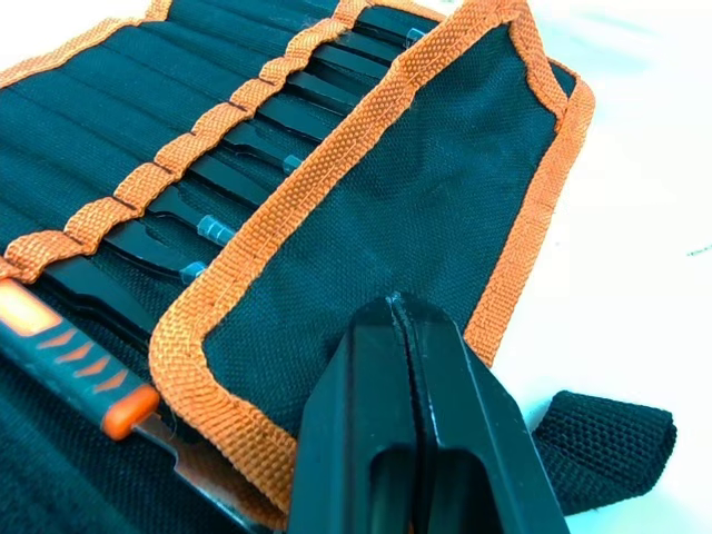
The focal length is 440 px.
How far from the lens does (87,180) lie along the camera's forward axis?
112 mm

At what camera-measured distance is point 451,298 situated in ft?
0.341

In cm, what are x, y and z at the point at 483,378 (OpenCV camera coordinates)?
(2.0, 1.7, 6.7)

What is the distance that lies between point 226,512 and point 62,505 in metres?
0.026

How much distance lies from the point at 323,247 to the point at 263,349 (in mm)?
28

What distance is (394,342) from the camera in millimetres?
73

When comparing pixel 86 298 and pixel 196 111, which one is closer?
pixel 86 298

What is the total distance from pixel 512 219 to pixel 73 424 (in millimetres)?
112

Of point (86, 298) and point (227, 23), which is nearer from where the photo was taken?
point (86, 298)

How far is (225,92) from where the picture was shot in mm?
135

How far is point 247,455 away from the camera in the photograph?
0.072 meters

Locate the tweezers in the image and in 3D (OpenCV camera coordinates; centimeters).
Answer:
(223,179), at (-3.5, -2.3, 11.6)

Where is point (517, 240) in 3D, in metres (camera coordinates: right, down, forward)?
(0.044, -0.007, 0.117)

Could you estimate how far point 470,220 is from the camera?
0.386 feet

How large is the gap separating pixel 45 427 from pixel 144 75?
10.9cm

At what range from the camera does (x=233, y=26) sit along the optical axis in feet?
0.502

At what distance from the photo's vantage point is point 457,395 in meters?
0.062

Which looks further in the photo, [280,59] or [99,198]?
[280,59]
